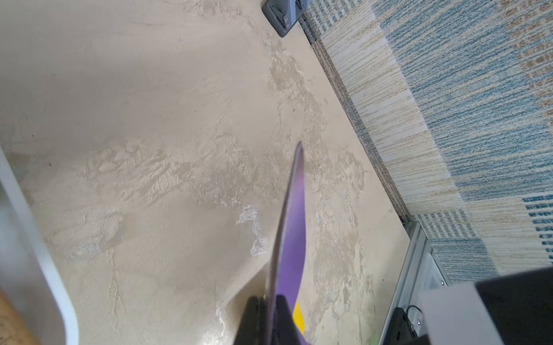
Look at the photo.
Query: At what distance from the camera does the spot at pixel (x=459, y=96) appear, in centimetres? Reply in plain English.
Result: The distance between the lens and the spot at pixel (x=459, y=96) is 44.9 centimetres.
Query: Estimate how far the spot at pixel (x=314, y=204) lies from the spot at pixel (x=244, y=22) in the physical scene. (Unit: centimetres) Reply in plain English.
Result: The distance of the spot at pixel (x=244, y=22) from the spot at pixel (x=314, y=204) is about 27.7 centimetres.
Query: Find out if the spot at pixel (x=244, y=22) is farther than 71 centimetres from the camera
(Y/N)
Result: N
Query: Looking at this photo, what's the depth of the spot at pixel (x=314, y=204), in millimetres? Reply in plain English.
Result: The spot at pixel (x=314, y=204) sits 382 millimetres from the camera.
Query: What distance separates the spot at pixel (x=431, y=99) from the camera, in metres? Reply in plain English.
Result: The camera sees the spot at pixel (x=431, y=99) at a depth of 0.475 metres.
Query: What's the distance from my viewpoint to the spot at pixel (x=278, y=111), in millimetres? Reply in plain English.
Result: Seen from the camera, the spot at pixel (x=278, y=111) lies at a depth of 381 millimetres.
